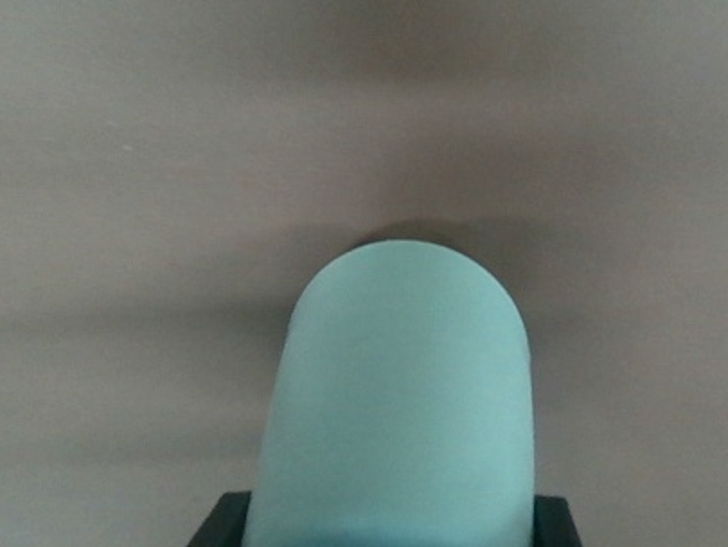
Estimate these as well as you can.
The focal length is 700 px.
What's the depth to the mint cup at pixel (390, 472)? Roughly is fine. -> It's 0.13 m away.
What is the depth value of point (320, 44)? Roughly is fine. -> That's 0.18 m.
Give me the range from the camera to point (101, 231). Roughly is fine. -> Point (101, 231) sits about 0.21 m away.
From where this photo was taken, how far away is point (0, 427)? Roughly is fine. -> Looks like 0.25 m.
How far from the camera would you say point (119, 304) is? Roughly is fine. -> It's 0.22 m away.
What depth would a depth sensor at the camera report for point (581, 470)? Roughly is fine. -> 0.23 m or so.
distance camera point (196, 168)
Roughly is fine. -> Looks like 0.20 m.
